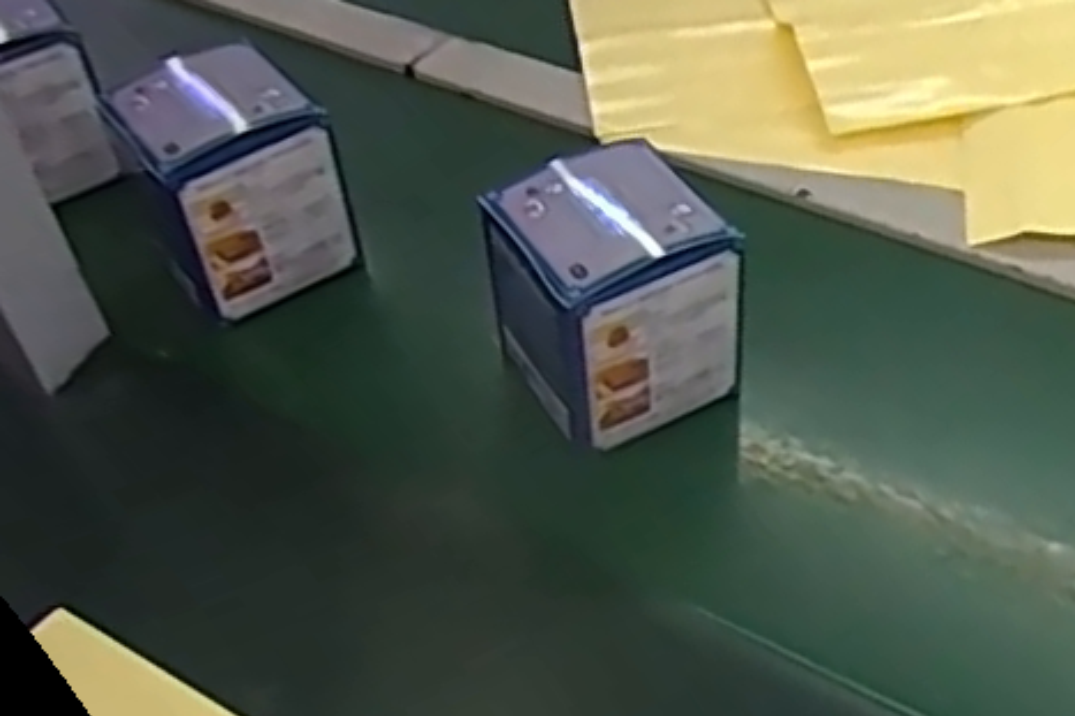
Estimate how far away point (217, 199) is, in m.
0.588
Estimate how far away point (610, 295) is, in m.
0.530
